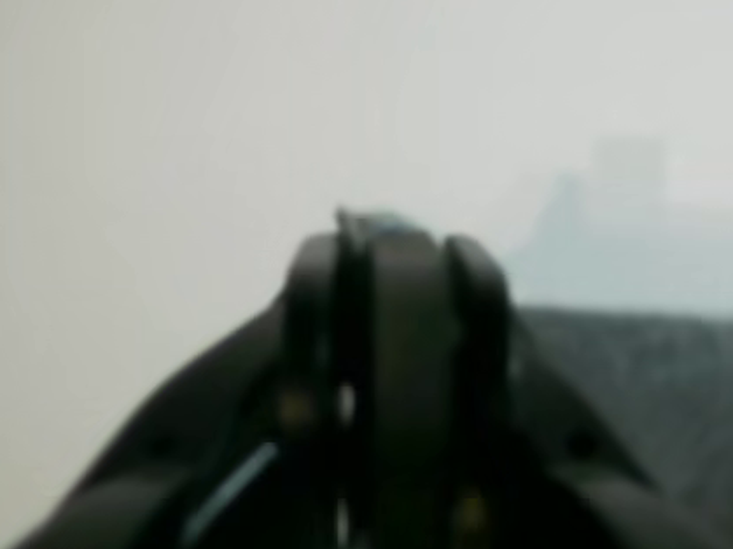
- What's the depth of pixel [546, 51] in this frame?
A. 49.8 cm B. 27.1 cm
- B. 27.1 cm
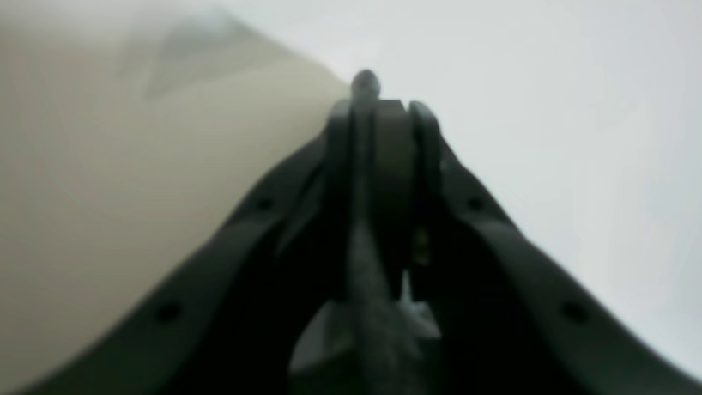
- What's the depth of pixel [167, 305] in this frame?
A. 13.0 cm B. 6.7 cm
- B. 6.7 cm
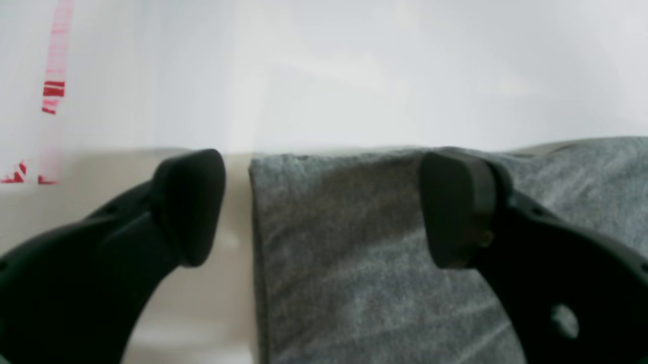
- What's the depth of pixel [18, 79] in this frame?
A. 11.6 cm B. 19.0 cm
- A. 11.6 cm
